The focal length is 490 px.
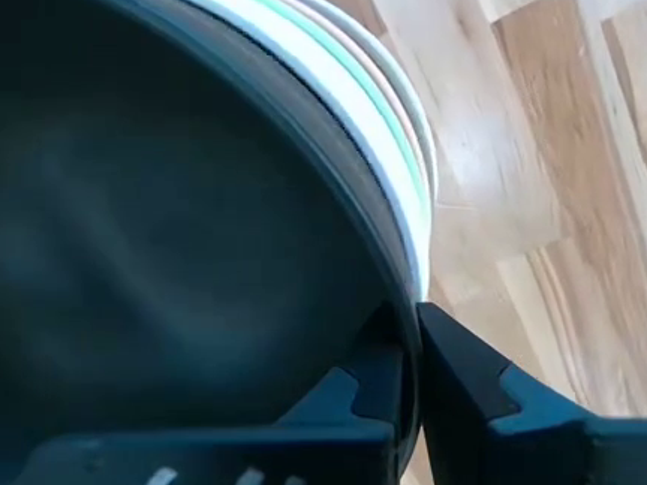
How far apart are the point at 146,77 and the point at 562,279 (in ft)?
0.758

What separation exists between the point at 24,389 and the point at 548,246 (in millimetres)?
235

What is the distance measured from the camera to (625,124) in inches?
8.38

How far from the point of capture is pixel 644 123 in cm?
21.0

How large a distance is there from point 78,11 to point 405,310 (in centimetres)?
9.0

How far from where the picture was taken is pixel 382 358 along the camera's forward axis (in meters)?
0.076

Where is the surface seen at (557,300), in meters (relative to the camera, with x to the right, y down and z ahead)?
(0.132, 0.033, 0.262)

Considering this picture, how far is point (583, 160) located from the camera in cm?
22.5

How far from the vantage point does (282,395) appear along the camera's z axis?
141mm

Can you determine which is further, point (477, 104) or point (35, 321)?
point (477, 104)

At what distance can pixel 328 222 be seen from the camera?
4.59 inches

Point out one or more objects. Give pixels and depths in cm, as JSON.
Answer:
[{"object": "black bowl", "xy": [102, 243], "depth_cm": 14.0}]

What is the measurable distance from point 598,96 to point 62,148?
0.213m

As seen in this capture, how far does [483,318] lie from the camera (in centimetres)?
27.9

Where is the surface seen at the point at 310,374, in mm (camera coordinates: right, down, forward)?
(-3, 37, 136)

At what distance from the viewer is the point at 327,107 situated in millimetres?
98

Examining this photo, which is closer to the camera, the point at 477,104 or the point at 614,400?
the point at 477,104

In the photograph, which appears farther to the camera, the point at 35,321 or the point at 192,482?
the point at 35,321
